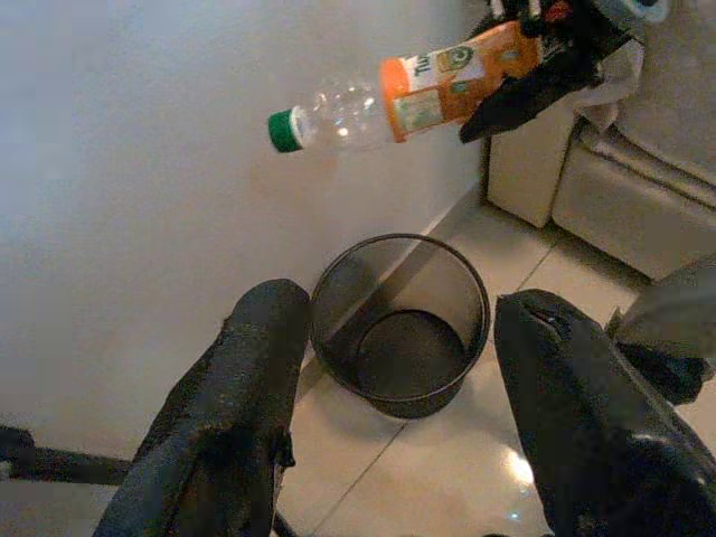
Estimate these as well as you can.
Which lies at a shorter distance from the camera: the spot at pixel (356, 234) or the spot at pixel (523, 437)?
the spot at pixel (523, 437)
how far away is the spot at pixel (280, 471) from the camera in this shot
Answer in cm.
roughly 8.4 cm
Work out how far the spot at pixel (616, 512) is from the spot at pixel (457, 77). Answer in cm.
roughly 27.0 cm
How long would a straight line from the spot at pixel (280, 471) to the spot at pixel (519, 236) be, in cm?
roughly 85.4 cm
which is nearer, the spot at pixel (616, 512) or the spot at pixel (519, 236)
the spot at pixel (616, 512)
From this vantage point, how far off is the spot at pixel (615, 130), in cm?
roughly 68.3 cm
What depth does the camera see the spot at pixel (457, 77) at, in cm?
roughly 28.4 cm
